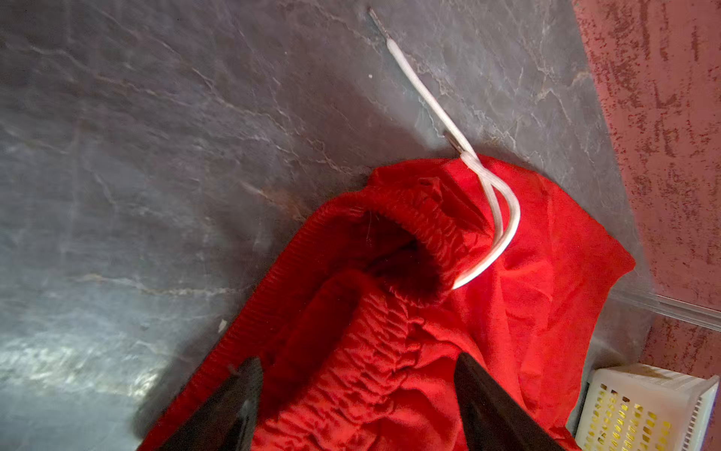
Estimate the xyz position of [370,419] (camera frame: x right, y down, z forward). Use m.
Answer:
(0.005, 0.081, 0.112)

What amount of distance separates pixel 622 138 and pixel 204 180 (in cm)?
51.8

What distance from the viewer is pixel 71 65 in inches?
3.56

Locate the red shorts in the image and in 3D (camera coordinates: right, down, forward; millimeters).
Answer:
(546, 254), at (175, 26, 235)

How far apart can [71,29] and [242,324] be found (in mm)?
125

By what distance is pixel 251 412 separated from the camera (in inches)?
3.38

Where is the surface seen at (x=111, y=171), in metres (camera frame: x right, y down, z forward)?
(-0.097, -0.019, 0.099)

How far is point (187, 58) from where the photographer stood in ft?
0.349

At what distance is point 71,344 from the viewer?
0.329 feet

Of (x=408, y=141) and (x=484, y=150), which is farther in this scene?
(x=484, y=150)

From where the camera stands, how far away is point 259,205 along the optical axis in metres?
0.129

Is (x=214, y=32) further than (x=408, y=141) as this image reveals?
No

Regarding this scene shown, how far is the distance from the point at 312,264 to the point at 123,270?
0.261 feet

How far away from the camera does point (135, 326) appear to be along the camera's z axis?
11.0 centimetres

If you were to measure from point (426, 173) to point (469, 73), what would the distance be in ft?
0.284

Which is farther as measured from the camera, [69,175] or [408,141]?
[408,141]

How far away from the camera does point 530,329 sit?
0.226m

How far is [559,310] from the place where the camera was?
0.321 m
